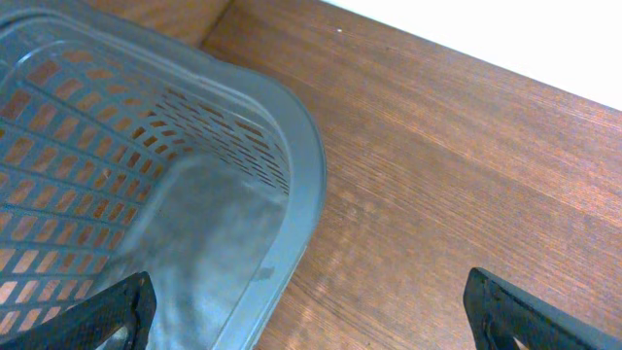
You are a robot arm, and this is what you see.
Question: You're trying to reach the grey basket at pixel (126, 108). Move left or right?
(a) right (b) left
Answer: b

Question: Advance the TCP 14cm along its approach direction: would it remain short of the grey basket?
(a) Yes (b) No
Answer: a

